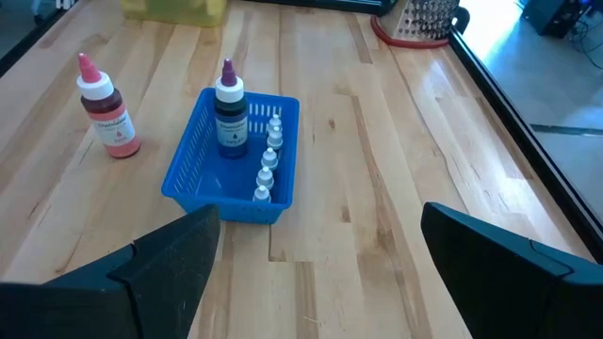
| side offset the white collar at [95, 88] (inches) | 7.8 left |
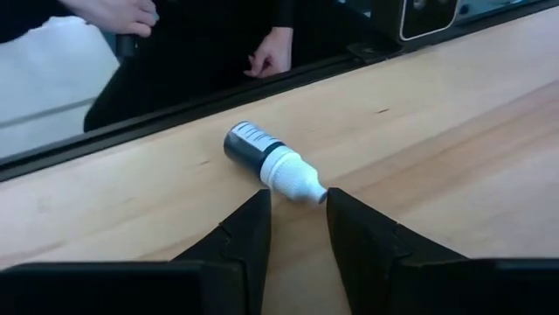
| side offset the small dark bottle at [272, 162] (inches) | 0.5 left |
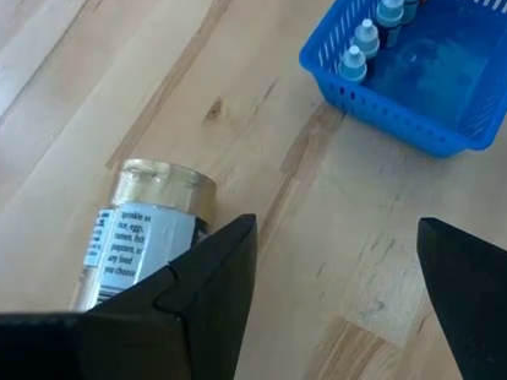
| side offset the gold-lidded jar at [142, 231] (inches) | 3.4 left |
